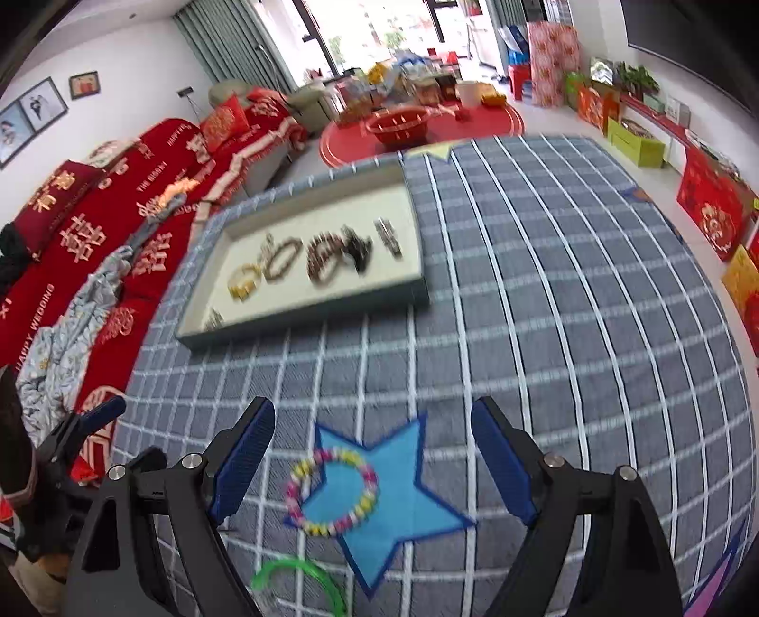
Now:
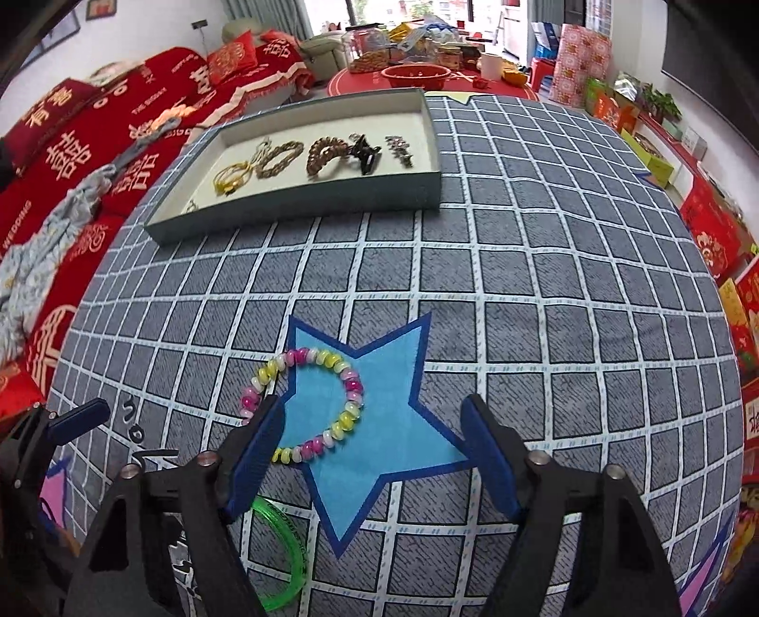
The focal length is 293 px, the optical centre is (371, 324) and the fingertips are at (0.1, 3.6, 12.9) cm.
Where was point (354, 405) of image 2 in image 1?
[371, 490]
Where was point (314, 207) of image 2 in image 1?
[320, 314]
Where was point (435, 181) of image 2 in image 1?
[422, 283]
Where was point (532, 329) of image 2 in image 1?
[516, 408]
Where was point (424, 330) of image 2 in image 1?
[422, 424]
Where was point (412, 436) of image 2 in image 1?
[417, 510]
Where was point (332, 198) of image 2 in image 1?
[334, 308]
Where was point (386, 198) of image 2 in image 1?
[381, 301]
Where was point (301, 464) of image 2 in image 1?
[337, 536]
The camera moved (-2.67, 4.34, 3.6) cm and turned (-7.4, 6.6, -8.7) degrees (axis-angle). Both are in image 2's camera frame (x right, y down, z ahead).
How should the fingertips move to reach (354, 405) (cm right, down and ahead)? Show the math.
In image 1: (371, 490)
Lens distortion: too large to triangulate
Depth ~ 14.5 cm
Right of the camera = (x - centre x) * depth / focal length = (354 - 371) * 14.5 / 293 = -0.8 cm
Down from the camera = (y - centre y) * depth / focal length = (405 - 324) * 14.5 / 293 = 4.0 cm
Offset = (right, down, depth) - fingertips = (-0.8, 4.0, 14.5) - (0.1, 3.6, 12.9) = (-0.9, 0.4, 1.6) cm
If I closed now, would that point be between the fingertips? maybe
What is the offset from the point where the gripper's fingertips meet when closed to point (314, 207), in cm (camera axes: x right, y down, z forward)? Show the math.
In image 1: (320, 314)
Lens distortion: too large to triangulate
Depth ~ 21.2 cm
Right of the camera ~ -4.4 cm
Down from the camera ~ -9.1 cm
Offset = (right, down, depth) - fingertips = (-4.4, -9.1, 21.2) - (0.1, 3.6, 12.9) = (-4.5, -12.7, 8.3) cm
If I closed now, would that point be between the fingertips? no
